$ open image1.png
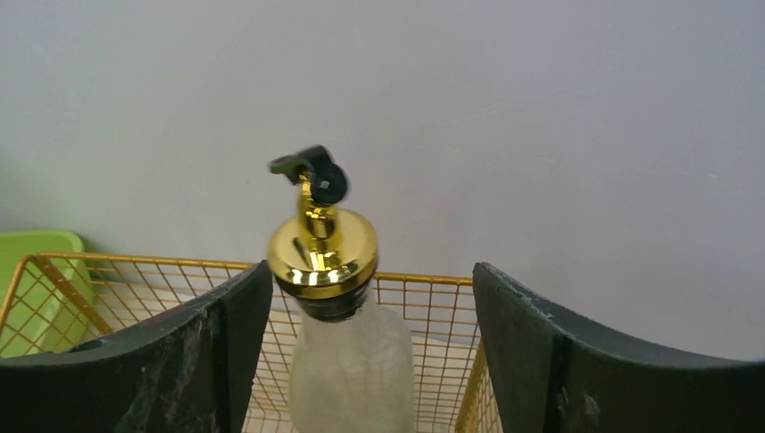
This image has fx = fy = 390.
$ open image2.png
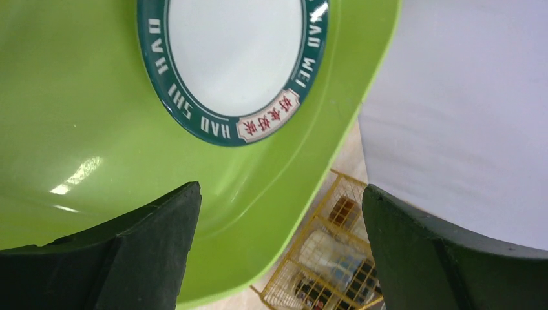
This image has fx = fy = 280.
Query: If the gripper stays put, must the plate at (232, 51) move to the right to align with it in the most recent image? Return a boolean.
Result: True
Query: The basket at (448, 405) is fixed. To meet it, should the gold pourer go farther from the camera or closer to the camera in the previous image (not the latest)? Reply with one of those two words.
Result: farther
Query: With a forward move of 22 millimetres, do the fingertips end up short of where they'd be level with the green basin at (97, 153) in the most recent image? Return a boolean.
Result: True
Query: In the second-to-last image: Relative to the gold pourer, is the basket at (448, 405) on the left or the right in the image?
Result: right
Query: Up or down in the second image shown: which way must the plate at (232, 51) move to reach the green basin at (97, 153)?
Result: down
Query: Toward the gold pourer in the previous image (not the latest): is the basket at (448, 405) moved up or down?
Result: up
